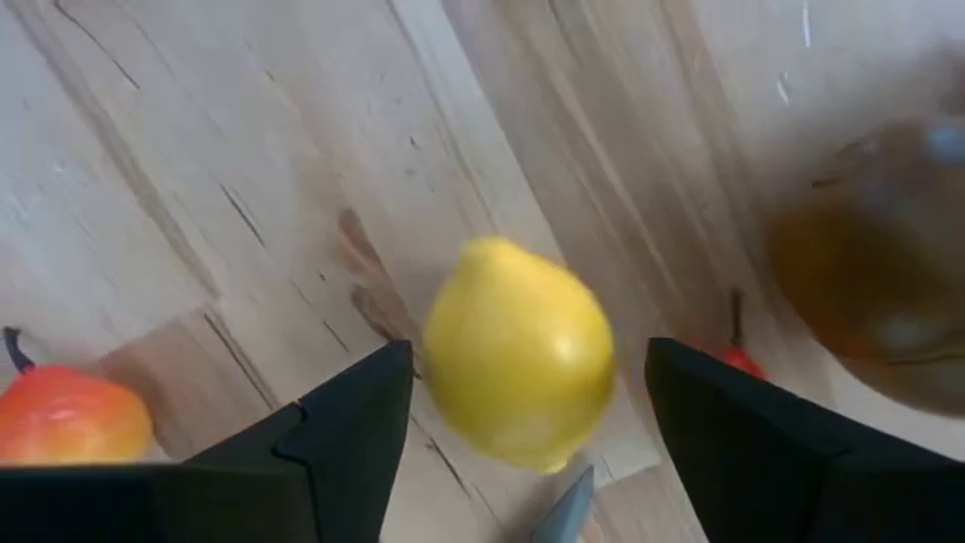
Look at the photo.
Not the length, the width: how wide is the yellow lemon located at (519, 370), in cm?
4.4cm
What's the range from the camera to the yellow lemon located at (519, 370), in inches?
3.9in
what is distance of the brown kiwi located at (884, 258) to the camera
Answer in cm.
9.4cm
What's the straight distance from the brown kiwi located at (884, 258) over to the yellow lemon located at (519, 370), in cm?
7.4cm
